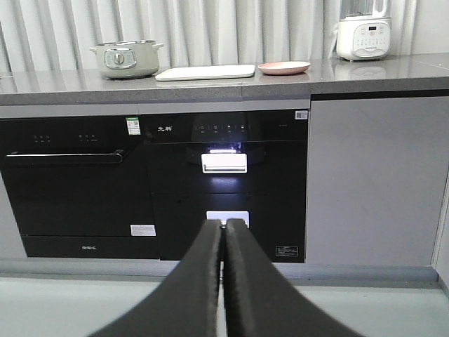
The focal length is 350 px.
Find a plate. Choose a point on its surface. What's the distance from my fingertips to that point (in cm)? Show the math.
Where the fingertips would meet: pixel (225, 245), depth ≈ 12.0 cm
Plate: pixel (290, 67), depth ≈ 125.0 cm
Forward = object depth - fingertip depth = 125.0 - 12.0 = 113.0 cm
Right of the fingertips ≈ 23.6 cm
Down from the fingertips ≈ -35.9 cm
Total distance = √(forward² + right² + down²) = √(113.0² + 23.6² + (-35.9)²) = 120.9 cm
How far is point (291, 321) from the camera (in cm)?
6.3
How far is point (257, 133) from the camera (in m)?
1.21
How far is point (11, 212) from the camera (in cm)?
144.0
